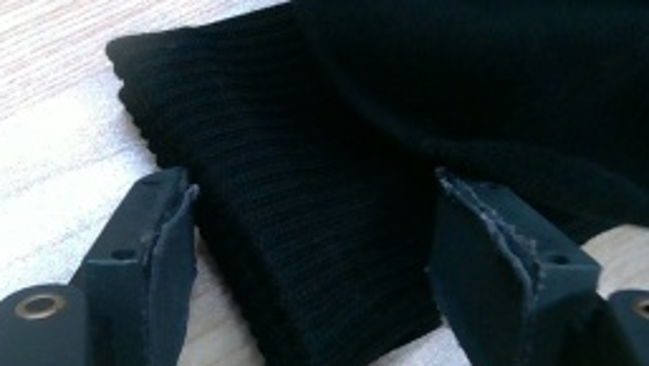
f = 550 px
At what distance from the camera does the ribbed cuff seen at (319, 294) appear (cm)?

Roughly 8.9 centimeters

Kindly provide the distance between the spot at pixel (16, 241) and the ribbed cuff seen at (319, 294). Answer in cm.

Roughly 6.1 centimeters

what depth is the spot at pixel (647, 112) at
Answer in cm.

Roughly 9.7 centimeters

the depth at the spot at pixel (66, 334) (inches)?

Roughly 2.3 inches

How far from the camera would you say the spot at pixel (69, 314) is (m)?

Roughly 0.060 meters

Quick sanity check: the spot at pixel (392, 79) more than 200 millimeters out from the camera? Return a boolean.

False

